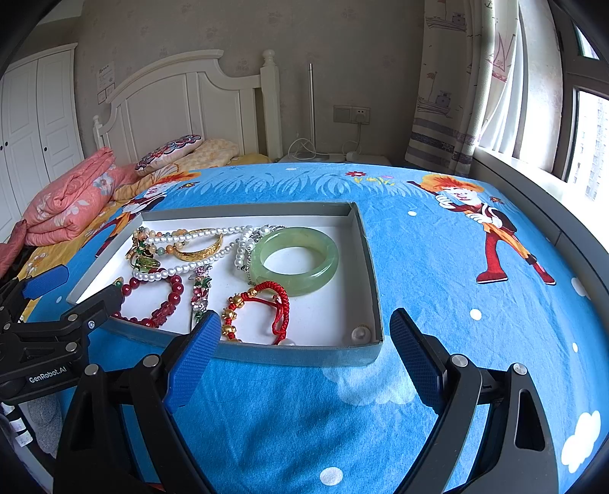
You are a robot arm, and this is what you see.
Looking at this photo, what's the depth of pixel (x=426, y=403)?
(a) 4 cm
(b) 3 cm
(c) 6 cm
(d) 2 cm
c
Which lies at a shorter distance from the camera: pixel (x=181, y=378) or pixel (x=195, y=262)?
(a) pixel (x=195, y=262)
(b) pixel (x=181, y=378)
b
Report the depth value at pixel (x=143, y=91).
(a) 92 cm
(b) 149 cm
a
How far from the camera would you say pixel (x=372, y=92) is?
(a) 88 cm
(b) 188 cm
a
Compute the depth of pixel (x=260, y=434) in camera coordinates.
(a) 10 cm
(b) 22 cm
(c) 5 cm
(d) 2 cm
a
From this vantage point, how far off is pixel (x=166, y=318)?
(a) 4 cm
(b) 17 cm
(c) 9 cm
b
